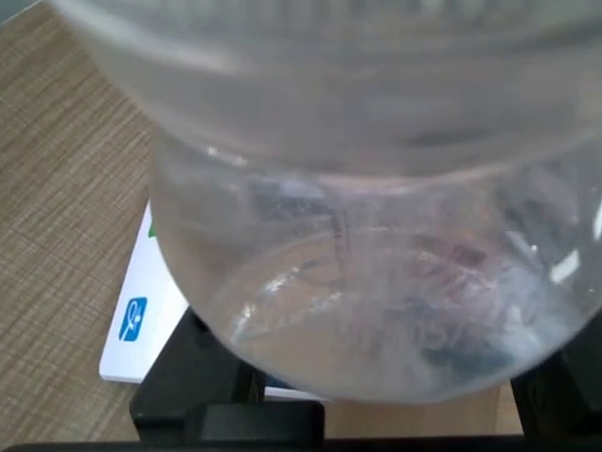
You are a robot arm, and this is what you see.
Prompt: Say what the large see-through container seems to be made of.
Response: clear plastic

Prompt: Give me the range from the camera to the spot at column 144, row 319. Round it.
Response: 18 centimetres

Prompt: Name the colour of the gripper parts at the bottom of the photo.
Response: black

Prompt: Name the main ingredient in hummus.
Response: chickpeas

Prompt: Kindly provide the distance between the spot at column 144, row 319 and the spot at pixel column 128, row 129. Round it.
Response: 9 centimetres

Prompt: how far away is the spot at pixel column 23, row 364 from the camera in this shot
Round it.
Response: 16 centimetres

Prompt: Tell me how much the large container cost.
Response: I can't tell what the container cost from a photo.

